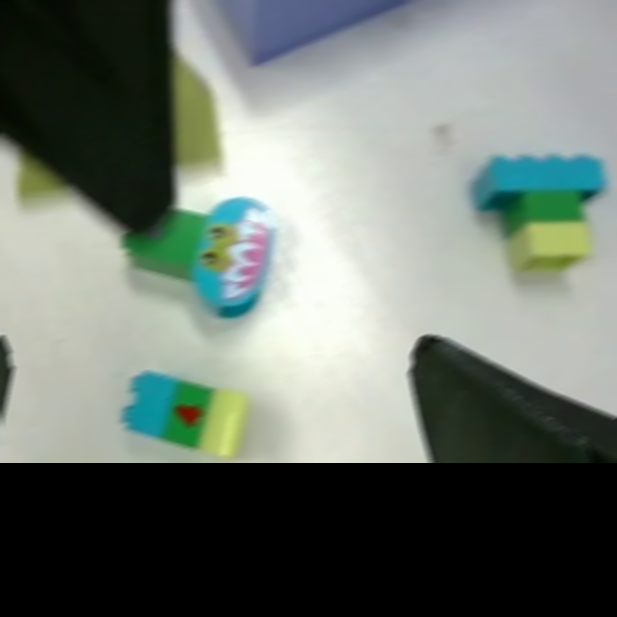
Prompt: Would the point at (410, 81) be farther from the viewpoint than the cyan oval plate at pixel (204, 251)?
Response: Yes.

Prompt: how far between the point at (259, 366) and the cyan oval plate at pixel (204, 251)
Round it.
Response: Approx. 7 cm.

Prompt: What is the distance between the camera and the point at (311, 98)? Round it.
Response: Approx. 44 cm.

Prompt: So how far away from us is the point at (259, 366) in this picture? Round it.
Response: Approx. 38 cm.

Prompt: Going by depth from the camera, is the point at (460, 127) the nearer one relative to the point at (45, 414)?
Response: No.

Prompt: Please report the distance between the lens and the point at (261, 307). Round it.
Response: Approx. 39 cm.

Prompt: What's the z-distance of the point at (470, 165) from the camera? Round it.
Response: Approx. 43 cm.

